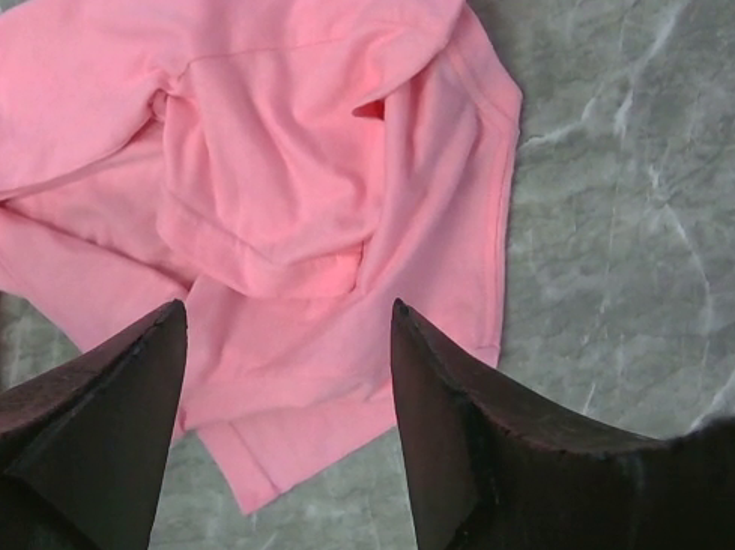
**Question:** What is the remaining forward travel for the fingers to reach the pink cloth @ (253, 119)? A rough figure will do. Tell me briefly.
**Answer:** Looking down the gripper's axis, the fingertips are behind the pink cloth @ (253, 119) by 18 cm.

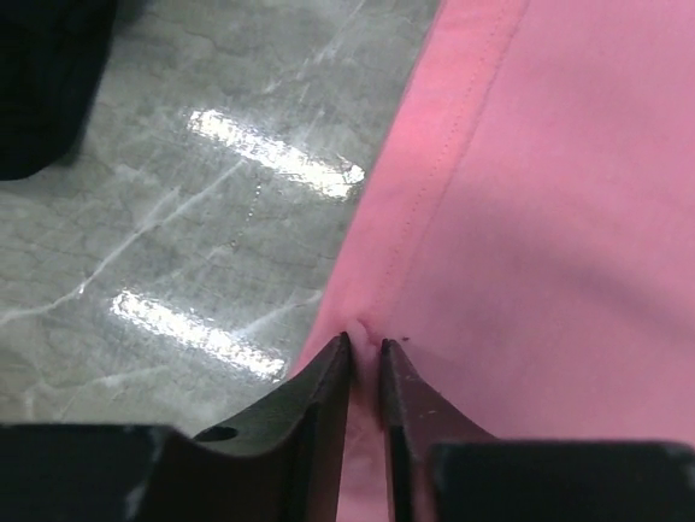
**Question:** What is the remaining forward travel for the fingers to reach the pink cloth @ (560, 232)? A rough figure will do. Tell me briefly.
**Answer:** Looking down the gripper's axis, the fingertips are behind the pink cloth @ (560, 232) by 3 cm.

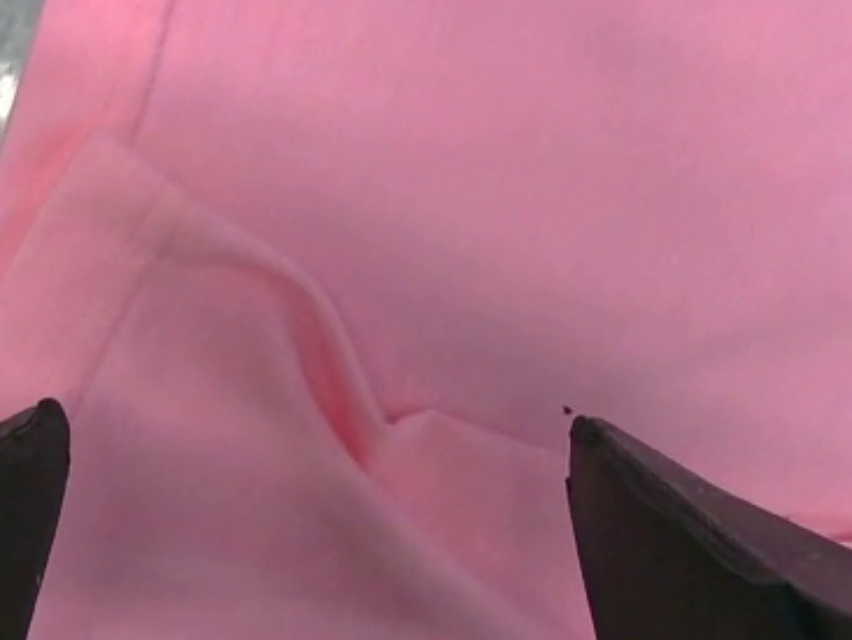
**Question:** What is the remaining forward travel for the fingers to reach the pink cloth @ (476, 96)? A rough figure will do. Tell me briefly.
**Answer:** Looking down the gripper's axis, the fingertips are behind the pink cloth @ (476, 96) by 8 cm.

